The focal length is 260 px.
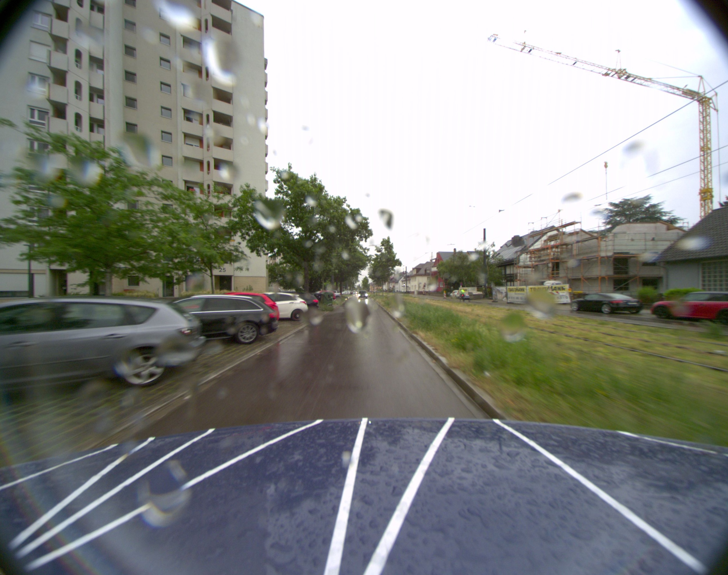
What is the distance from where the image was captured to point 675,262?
66.3ft

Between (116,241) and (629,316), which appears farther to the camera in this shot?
(629,316)

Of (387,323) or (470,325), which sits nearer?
(470,325)

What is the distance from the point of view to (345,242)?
1987 cm

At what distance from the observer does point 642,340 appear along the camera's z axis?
26.7ft

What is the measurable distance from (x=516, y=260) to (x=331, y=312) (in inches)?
1351

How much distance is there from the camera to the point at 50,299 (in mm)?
19353

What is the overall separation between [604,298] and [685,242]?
1236cm

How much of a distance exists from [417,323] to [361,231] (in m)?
10.7

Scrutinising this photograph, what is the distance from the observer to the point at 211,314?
22.8 ft

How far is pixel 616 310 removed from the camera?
15576mm

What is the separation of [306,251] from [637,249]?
33957 mm

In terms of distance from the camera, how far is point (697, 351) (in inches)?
267

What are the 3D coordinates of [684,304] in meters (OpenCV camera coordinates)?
(15.24, 0.69, 12.20)

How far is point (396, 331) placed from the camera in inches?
395

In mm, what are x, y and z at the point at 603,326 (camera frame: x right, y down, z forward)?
(10103, 1553, 10843)

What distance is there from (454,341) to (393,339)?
224cm

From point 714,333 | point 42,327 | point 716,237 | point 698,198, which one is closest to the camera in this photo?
point 42,327

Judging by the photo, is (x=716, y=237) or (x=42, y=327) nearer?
(x=42, y=327)

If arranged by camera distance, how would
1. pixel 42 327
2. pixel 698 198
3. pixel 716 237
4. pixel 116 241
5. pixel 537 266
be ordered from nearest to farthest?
1. pixel 42 327
2. pixel 116 241
3. pixel 716 237
4. pixel 537 266
5. pixel 698 198

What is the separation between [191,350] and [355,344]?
443cm

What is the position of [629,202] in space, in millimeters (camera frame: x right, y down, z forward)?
(52950, -17629, 51222)

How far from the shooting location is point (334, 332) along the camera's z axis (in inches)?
408
